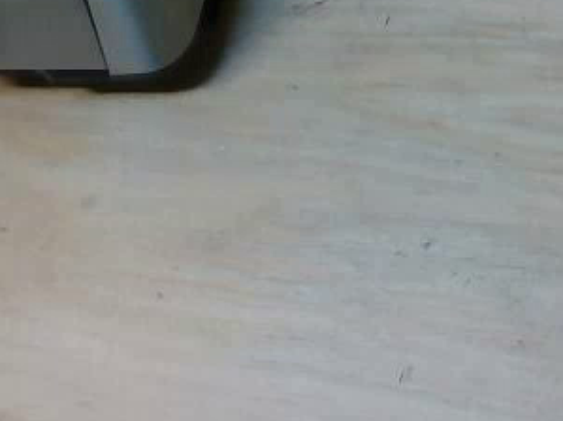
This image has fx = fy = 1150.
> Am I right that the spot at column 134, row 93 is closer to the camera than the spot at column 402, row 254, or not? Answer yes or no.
No.
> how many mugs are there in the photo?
there are none.
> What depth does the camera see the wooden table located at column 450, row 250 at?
Approximately 31.4 cm.
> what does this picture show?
it shows a pale, wood-grained surface with small dark marks on it, and the rounded corner of a grey and black object in the top left.
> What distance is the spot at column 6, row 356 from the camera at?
Approximately 33.3 cm.
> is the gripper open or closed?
can't tell, since no gripper fingers can be clearly made out in the photo.
